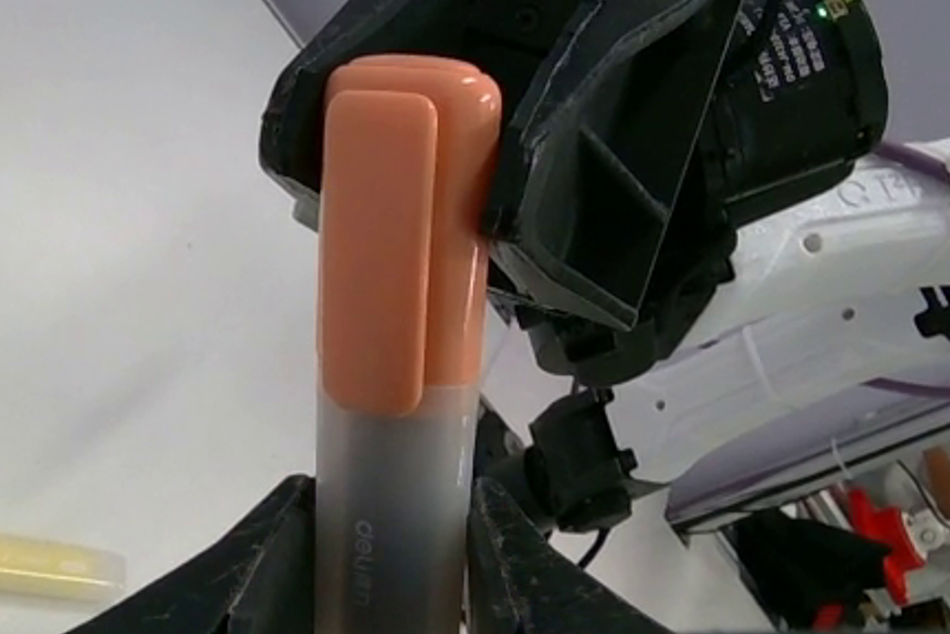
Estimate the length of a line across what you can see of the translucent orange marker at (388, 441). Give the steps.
True span ≈ 2.2 cm
Edges: (319, 437), (471, 447)
Span in the image = √((471 - 319)² + (447 - 437)²) = 152 px
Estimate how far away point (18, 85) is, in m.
0.489
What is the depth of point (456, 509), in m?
0.129
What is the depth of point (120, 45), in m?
0.570
